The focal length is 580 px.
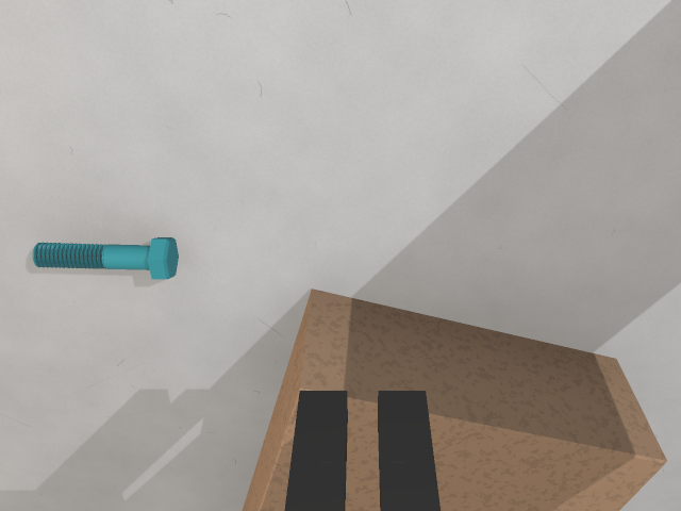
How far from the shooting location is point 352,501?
237 millimetres

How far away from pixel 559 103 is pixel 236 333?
0.16 metres

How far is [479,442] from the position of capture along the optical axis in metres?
0.21

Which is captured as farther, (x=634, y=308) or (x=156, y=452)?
(x=156, y=452)

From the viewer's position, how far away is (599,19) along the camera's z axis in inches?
7.07

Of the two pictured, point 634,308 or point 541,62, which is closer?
point 541,62

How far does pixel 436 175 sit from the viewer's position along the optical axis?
213 mm

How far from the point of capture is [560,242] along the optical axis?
8.97 inches

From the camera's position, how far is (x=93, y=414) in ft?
0.97

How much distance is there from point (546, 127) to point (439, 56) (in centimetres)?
4.6

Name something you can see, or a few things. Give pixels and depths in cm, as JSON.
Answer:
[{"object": "bolt", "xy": [112, 257], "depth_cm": 22.4}, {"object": "box", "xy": [481, 409], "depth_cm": 21.4}]

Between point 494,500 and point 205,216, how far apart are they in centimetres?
16.3

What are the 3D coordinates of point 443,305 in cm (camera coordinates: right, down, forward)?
(4.5, 2.1, 24.8)

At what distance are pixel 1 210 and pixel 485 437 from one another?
203 millimetres

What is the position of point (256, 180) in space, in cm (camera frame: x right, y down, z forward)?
(-3.1, -2.8, 21.7)

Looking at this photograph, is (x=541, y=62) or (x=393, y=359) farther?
(x=393, y=359)

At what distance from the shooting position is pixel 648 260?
23.2 centimetres

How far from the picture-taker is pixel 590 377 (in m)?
0.25
